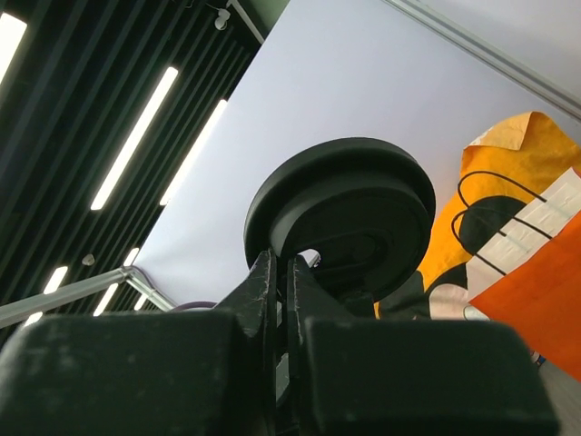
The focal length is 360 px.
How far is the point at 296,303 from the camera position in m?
0.089

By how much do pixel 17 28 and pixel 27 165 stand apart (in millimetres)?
720

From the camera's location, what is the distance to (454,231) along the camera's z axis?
746 millimetres

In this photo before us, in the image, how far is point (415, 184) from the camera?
0.137m

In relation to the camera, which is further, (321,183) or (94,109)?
(94,109)

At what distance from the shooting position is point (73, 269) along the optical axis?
8.924ft

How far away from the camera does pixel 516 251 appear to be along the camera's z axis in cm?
55.2

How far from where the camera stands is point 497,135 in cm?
74.8

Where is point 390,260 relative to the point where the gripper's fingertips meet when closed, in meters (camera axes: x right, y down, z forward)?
(0.045, 0.000, 0.001)

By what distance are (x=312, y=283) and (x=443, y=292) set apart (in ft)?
2.345

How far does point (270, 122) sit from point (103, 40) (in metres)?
1.612

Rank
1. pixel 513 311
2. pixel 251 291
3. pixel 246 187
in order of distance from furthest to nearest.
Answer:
pixel 246 187 > pixel 513 311 > pixel 251 291

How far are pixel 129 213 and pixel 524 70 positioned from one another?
2862 millimetres

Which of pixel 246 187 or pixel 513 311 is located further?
pixel 246 187

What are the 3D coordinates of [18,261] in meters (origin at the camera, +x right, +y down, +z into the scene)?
(-1.813, 0.289, 2.331)

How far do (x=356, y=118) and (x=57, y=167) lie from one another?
2097 mm

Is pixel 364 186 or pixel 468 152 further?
pixel 468 152

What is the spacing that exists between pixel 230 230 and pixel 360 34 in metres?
0.604

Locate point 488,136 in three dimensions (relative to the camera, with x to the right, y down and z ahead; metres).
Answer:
(0.425, -0.174, 0.760)

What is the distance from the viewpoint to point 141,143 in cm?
259.0

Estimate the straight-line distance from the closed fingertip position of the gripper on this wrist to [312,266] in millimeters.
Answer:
12

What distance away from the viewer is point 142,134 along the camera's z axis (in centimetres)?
253.3

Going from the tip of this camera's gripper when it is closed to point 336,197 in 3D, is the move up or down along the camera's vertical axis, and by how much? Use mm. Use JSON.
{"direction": "up", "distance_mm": 25}

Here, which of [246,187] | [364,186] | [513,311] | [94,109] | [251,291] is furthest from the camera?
[94,109]

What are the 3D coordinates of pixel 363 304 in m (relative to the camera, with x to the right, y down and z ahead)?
(0.031, 0.038, 0.153)

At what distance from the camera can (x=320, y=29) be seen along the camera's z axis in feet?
2.930

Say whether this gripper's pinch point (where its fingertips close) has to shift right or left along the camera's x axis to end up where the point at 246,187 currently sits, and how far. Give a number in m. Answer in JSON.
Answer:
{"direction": "left", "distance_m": 0.120}
